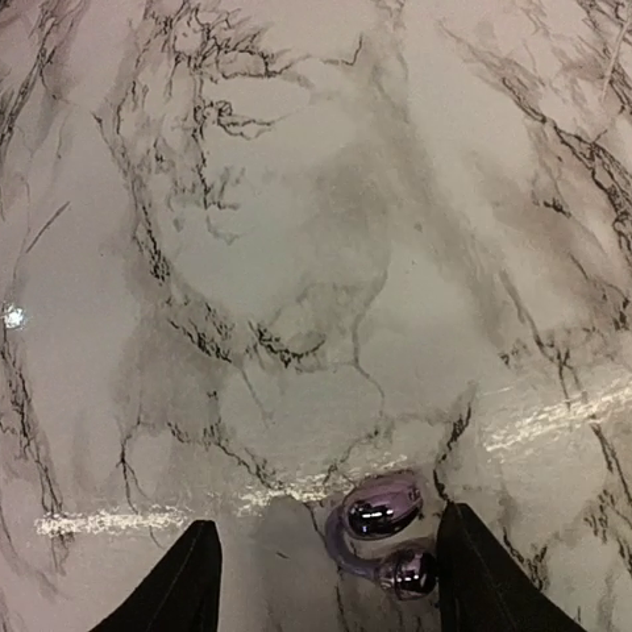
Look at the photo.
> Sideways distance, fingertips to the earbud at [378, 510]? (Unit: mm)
12 mm to the right
